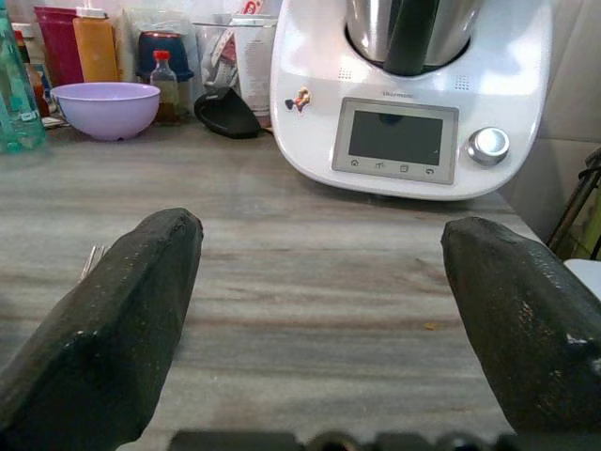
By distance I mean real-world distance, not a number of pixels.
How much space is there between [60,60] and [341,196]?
51.2 cm

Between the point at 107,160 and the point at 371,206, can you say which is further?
the point at 107,160

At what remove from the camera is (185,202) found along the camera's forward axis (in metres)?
0.376

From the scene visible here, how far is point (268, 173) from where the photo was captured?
460mm

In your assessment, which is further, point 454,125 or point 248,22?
point 248,22

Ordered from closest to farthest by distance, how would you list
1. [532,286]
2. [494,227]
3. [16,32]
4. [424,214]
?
[532,286]
[494,227]
[424,214]
[16,32]

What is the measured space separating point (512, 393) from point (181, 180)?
0.400 meters

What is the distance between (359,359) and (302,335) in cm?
3.5

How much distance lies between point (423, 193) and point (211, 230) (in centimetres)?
20.6

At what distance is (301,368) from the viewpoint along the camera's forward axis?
20.4cm

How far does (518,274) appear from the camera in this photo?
2.83 inches

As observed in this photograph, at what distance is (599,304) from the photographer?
2.51 inches

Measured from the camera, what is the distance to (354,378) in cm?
20.0

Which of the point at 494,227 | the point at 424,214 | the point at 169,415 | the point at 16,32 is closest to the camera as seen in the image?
the point at 494,227

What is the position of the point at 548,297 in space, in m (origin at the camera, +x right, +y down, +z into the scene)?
(0.043, 0.013, 0.065)

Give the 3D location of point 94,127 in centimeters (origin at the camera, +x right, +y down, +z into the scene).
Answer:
(-27.4, -12.4, 50.8)

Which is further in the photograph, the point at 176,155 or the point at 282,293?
the point at 176,155

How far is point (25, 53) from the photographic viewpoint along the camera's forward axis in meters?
0.575

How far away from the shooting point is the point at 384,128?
0.395 m

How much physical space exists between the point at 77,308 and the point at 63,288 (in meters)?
0.225

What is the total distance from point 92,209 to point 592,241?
27.70 inches

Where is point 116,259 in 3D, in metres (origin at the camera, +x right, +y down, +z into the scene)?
(-0.035, 0.007, 0.072)

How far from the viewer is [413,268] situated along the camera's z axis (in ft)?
0.970
